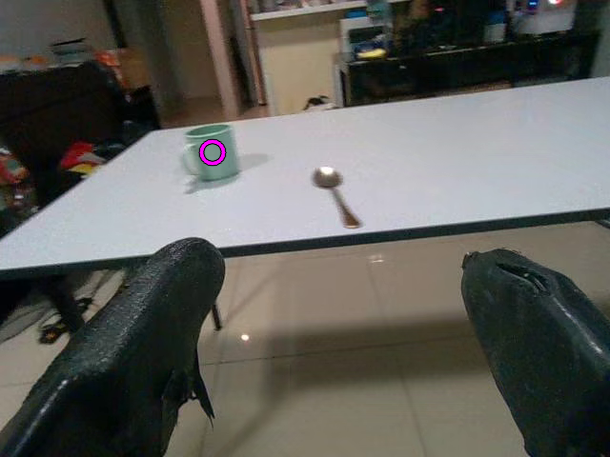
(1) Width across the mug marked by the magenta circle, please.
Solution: About 8 centimetres.
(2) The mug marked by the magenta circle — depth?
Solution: About 58 centimetres.
